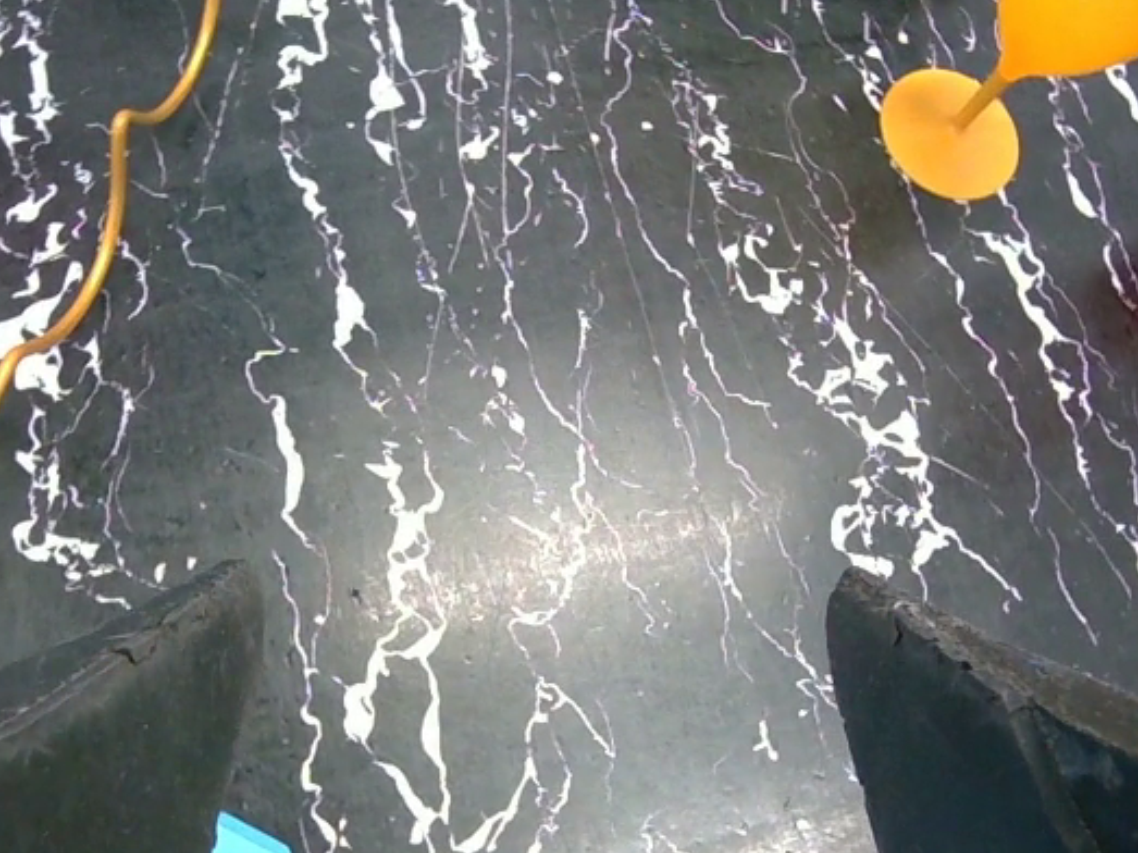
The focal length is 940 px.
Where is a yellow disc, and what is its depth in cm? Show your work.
Location: (956, 159)
Opposite edges: (898, 83), (1001, 186)
Size in the image = sqrt((1001 - 898)^2 + (186 - 83)^2) = 146 px
True size: about 7.3 cm
Depth = focal length * true size / size in the image = 940 * 7.3 / 146 = 47.0 cm
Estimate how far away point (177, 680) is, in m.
0.12
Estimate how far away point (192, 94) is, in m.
0.41
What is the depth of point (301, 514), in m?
0.37
